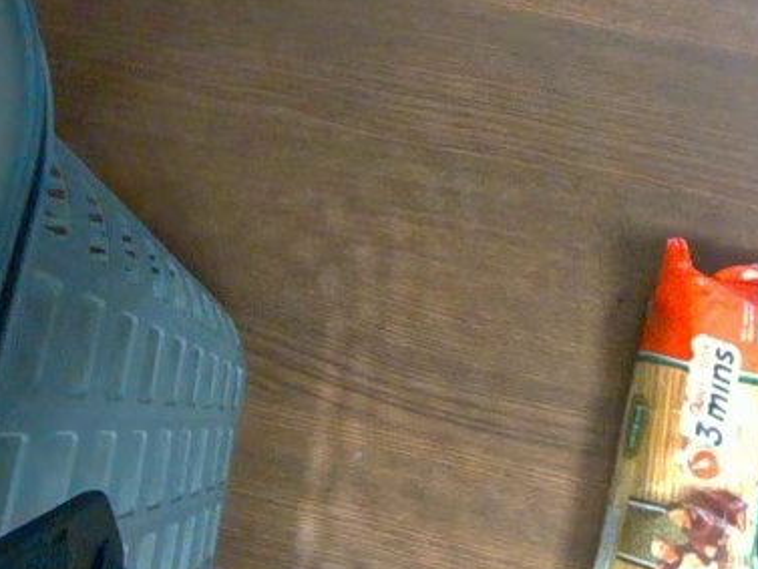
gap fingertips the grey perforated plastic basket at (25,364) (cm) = 11
